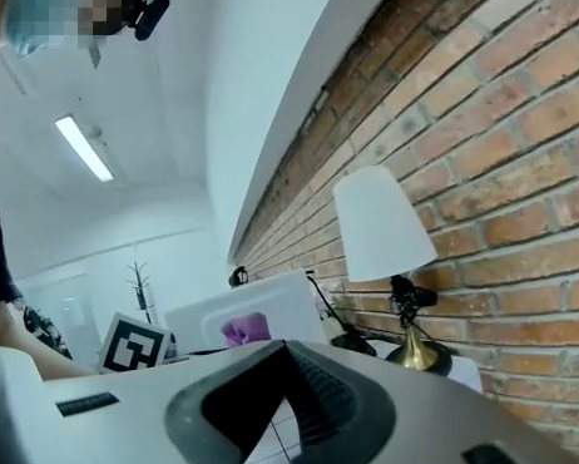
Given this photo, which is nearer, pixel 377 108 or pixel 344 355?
pixel 344 355

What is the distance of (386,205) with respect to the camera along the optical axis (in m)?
0.27

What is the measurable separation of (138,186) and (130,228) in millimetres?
815

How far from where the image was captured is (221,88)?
3.280 ft

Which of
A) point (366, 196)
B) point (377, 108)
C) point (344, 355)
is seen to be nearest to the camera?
point (344, 355)

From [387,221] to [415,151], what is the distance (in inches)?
7.15

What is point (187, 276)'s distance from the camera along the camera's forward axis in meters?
2.77

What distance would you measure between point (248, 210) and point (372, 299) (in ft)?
2.94

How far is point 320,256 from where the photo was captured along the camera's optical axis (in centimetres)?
70.2

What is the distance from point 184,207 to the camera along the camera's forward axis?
10.101 feet

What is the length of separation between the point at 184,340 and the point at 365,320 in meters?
0.50

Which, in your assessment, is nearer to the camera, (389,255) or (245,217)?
(389,255)

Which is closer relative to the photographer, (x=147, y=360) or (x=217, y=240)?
(x=147, y=360)

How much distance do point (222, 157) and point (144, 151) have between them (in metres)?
1.85

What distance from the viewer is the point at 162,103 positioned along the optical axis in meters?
1.67

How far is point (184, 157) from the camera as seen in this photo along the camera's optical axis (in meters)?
2.66

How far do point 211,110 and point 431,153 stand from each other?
5.732 feet

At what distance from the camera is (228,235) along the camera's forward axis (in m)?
1.89

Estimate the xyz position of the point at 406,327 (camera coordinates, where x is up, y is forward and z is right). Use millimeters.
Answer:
(-168, 285, 213)

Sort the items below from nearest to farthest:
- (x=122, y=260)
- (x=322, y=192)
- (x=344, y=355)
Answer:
(x=344, y=355) < (x=322, y=192) < (x=122, y=260)

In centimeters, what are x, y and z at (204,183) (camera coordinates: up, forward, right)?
(91.9, 332.5, -156.5)

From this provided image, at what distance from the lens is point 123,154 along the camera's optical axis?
6.787 feet

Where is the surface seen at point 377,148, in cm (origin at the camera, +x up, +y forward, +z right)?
(19.1, 39.6, 20.0)
